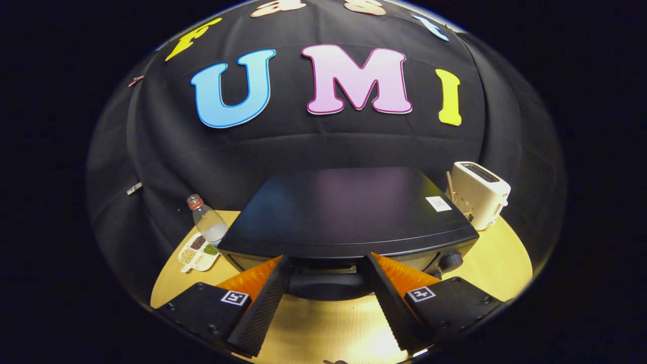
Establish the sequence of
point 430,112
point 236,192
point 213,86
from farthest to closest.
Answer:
point 236,192 → point 430,112 → point 213,86

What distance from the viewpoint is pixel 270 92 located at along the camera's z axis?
0.419 meters

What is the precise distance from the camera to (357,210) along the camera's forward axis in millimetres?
206

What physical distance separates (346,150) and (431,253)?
1.562 ft

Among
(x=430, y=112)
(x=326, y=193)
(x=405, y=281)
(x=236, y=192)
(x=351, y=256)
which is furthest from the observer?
(x=236, y=192)

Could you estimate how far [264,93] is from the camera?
417mm

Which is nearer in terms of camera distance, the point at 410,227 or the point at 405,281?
the point at 405,281

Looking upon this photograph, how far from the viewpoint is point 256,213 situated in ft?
0.697

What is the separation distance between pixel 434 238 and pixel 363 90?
51.6 cm

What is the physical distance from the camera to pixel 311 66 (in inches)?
14.97

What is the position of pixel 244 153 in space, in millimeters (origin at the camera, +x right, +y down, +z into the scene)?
(-296, -144, 527)

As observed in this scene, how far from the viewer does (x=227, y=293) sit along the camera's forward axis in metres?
0.061

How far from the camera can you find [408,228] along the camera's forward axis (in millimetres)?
166

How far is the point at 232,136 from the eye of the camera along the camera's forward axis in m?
0.486

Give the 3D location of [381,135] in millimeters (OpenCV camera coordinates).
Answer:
(188, -214, 531)

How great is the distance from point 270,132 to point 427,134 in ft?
1.920

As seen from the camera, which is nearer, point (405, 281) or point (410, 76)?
point (405, 281)

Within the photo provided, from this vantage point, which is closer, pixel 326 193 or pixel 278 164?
pixel 326 193

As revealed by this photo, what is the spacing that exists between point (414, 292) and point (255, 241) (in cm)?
16.4

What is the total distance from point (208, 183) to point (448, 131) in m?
1.052

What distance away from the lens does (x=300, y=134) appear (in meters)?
0.513

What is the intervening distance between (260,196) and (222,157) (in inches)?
16.50

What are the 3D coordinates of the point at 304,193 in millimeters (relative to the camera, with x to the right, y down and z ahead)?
(-36, 9, 252)
